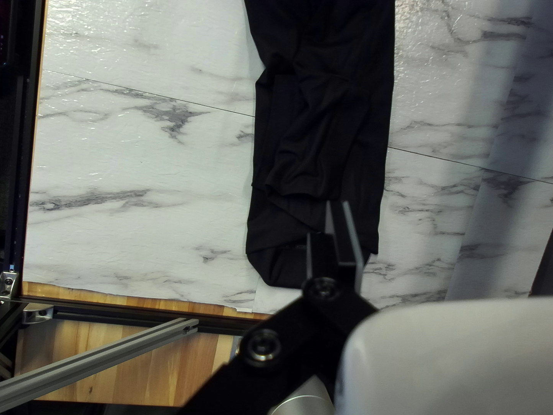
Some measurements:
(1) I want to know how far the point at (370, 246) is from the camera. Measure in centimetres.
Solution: 59.4 centimetres
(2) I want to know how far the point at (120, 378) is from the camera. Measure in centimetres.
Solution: 59.7 centimetres
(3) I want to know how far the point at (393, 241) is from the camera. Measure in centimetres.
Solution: 60.9 centimetres
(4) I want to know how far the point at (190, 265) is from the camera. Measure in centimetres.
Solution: 56.7 centimetres
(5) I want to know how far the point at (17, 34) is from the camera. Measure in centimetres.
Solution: 46.6 centimetres
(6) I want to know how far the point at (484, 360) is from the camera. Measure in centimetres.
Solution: 6.7 centimetres
